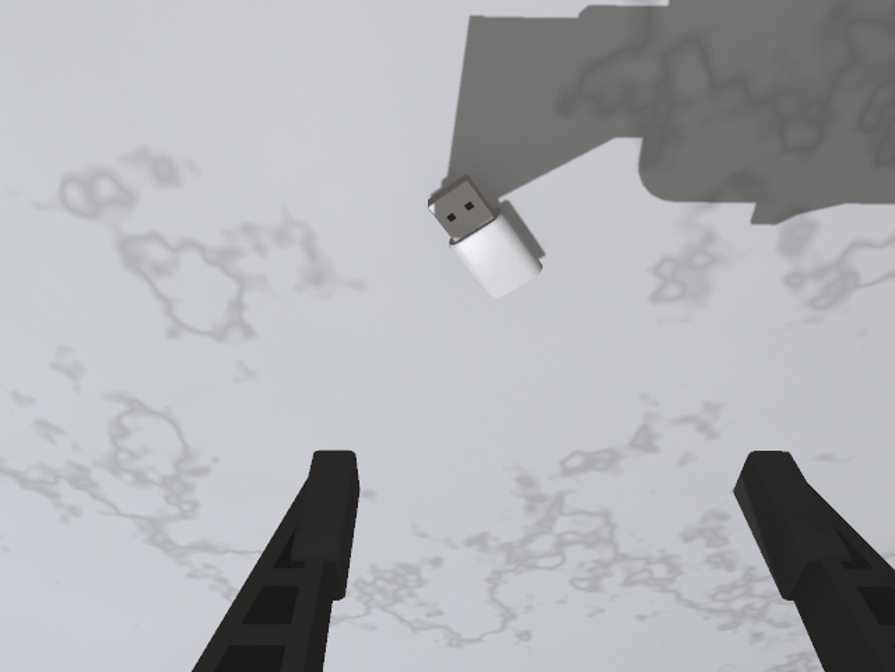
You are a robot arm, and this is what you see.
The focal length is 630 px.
remaining fingertip advance to the USB stick?
Answer: 0.07 m.
remaining fingertip advance to the surface at x=825, y=170?
Answer: 0.07 m.
remaining fingertip advance to the surface at x=614, y=392?
Answer: 0.07 m.
remaining fingertip advance to the surface at x=483, y=381?
Answer: 0.07 m.
In this wrist-cam shot, is the surface at x=614, y=392 on the left or the right side of the fingers?
Answer: Right.
sideways move needed to align with the surface at x=825, y=170?
Answer: Right: 0.07 m.
